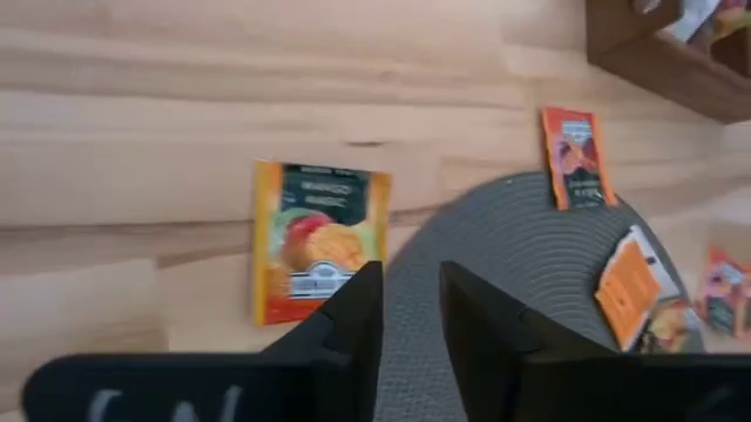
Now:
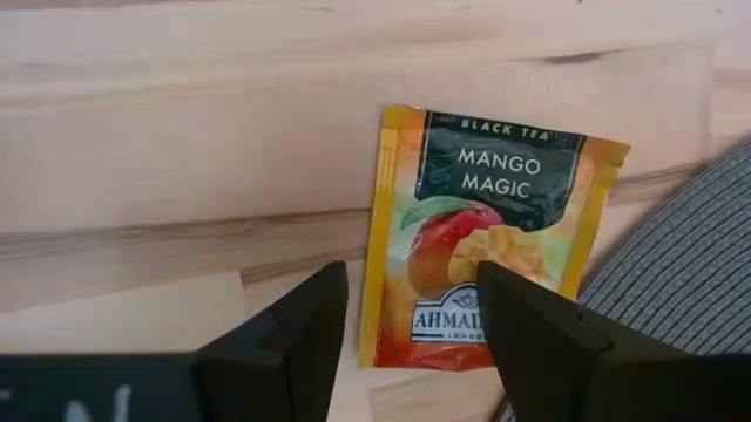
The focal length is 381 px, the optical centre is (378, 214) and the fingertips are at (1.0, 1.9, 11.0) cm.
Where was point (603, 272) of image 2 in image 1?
[400, 263]
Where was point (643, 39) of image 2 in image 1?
[401, 138]
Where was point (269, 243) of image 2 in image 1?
[176, 240]
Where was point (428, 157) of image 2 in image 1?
[283, 187]
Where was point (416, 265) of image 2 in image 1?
[286, 251]
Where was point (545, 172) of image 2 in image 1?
[352, 193]
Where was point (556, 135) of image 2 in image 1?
[356, 175]
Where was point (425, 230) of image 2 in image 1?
[288, 229]
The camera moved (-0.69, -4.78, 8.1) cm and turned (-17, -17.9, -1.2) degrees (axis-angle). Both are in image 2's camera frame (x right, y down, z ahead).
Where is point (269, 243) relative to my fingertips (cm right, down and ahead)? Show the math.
Same point in image 1: (176, 240)
Lens distortion: small
Corrected for the turn = (176, 240) rotated by (17, 17.9, 1.2) degrees = (309, 125)
Shift in y = 125 - 243 = -118 px
Pixels from centre = 125 - 214 = -89 px
Depth = (focal length * move down - pixels from centre * move ahead) / shift = (381 * (-4.78) - (-89) * 8.1) / (-118) = (-1821.18 - (-720.9)) / (-118) = -1100.28 / (-118) = 9.3 cm
Right of the camera = (x - centre x) * depth / focal length = (269 - 378) * 9.3 / 381 = -2.7 cm
Down from the camera = (y - centre y) * depth / focal length = (243 - 214) * 9.3 / 381 = 0.7 cm
From the fingertips = (right, down, depth) - fingertips = (-2.7, 0.7, 9.3) - (1.0, 1.9, 11.0) = (-3.7, -1.2, -1.7) cm
Is that point where the fingertips would close? maybe
